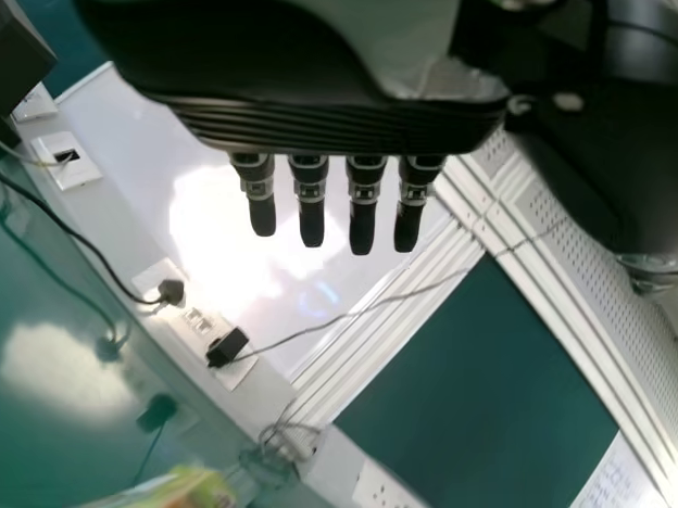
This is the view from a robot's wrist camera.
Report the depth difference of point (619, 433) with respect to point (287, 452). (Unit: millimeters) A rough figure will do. Approximately 269mm.
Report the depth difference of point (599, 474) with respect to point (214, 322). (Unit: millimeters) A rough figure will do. Approximately 230mm.
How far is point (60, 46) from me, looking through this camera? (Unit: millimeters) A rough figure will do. The depth is 581mm.
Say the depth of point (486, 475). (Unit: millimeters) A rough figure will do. It's about 681mm away.
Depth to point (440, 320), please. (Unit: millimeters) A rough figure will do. 701mm or so.
